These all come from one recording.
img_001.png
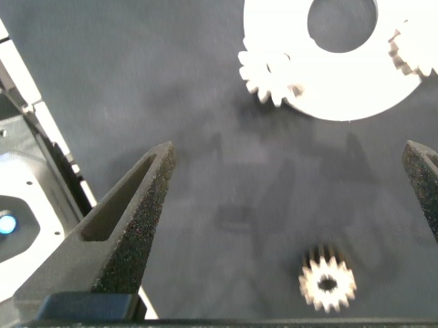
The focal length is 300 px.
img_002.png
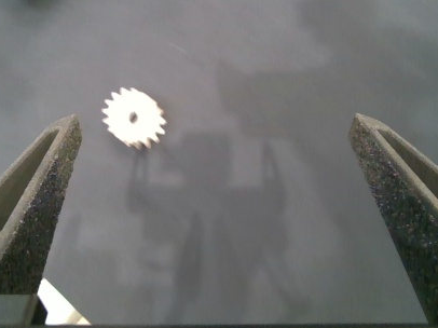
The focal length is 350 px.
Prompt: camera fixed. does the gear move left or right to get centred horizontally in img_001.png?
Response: left

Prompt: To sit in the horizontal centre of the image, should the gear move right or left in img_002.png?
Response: right

